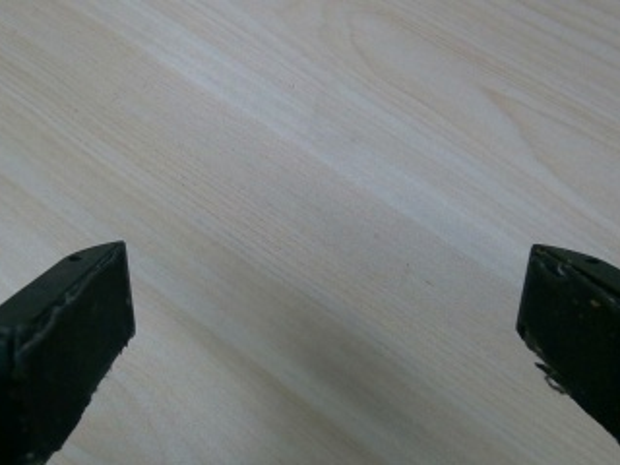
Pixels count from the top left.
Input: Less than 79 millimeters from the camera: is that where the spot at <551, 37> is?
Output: no
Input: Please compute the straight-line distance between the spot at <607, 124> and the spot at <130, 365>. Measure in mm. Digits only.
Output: 218
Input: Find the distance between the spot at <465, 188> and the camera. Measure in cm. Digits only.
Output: 17.6
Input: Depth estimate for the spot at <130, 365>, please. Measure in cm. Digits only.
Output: 15.4
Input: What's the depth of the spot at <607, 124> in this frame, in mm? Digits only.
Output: 185
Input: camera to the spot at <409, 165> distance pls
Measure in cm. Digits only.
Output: 17.8
